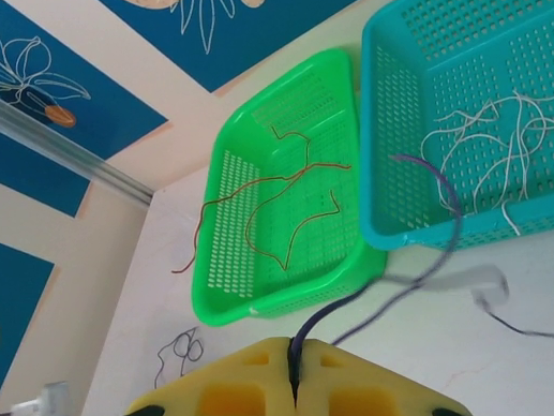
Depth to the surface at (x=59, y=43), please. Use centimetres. ~68.8 cm
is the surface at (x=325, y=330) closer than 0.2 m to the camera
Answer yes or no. No
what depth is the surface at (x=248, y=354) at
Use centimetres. ~8.2 cm
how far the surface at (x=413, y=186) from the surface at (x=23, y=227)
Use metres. ~0.753 m
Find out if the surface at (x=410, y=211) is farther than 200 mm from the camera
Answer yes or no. Yes
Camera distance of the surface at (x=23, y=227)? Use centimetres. ~83.5 cm
